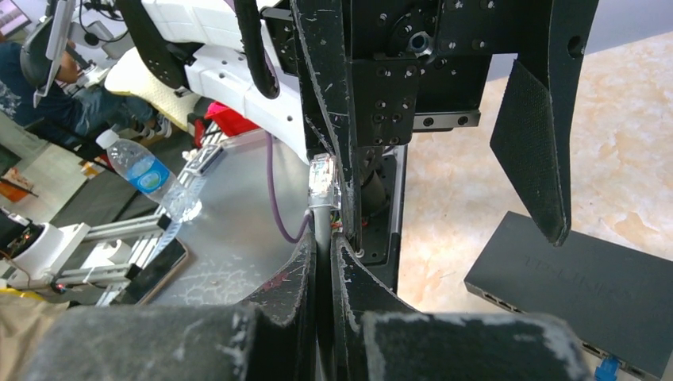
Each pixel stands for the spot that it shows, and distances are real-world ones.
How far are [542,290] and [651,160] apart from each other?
210 mm

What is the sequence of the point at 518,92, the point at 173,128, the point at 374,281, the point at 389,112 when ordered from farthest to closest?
the point at 173,128 > the point at 389,112 > the point at 518,92 > the point at 374,281

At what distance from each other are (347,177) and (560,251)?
0.299m

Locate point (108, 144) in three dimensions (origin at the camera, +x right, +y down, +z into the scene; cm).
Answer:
(-39.0, -8.3, 58.1)

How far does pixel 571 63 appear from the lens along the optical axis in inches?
5.45

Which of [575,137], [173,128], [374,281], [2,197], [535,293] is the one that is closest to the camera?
[374,281]

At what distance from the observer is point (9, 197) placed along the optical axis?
154.31 inches

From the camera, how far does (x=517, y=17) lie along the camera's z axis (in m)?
0.154

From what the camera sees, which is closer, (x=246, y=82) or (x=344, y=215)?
(x=344, y=215)

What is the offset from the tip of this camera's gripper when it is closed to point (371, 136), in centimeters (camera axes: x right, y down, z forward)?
(2.3, -5.2, 4.5)

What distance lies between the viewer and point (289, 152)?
716 mm

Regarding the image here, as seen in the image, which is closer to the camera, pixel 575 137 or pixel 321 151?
pixel 321 151

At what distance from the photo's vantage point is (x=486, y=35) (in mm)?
159

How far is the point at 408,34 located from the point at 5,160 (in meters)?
5.651

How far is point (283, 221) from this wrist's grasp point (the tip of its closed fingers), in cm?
44.0

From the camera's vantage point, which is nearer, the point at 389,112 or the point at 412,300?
the point at 389,112

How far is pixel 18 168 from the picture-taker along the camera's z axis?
425.8cm

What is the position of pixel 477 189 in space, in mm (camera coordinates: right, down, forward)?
(186, -5, 454)

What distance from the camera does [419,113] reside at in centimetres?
19.6

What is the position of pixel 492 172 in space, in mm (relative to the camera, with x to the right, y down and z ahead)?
(210, -27, 461)

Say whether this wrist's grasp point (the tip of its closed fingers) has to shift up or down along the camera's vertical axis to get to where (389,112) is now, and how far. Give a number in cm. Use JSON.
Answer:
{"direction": "up", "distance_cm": 6.4}

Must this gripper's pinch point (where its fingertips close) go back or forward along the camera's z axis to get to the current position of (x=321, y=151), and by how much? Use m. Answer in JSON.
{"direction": "forward", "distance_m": 0.040}

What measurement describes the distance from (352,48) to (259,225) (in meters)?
0.470

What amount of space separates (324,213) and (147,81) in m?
1.811

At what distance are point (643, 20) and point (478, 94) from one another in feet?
1.821

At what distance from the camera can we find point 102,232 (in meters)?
0.801

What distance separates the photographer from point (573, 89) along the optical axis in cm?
13.9
